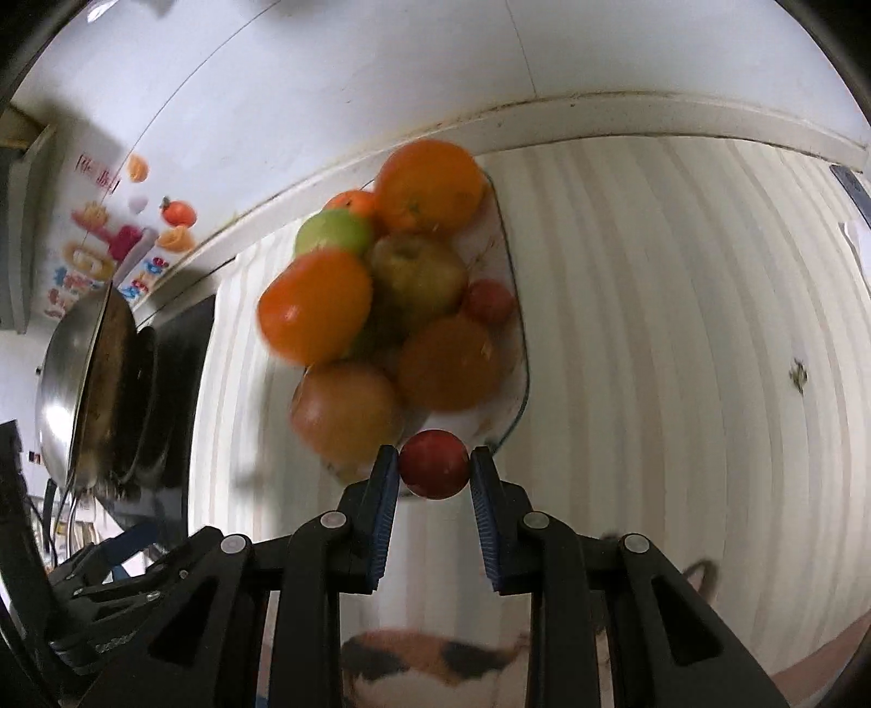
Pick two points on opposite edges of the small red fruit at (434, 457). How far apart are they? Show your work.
True size: about 2.6 cm
Endpoints: (434, 429), (434, 499)
Apparent size = 499 - 429 = 70 px
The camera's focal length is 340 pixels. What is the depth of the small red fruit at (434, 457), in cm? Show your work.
Distance = focal length * true size / apparent size = 340 * 2.6 / 70 = 12.6 cm
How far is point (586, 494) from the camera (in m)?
0.165
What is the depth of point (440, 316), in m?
0.181
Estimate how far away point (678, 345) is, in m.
0.165
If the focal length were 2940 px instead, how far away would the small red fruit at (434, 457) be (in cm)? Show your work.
Distance = focal length * true size / apparent size = 2940 * 2.6 / 70 = 109.2 cm
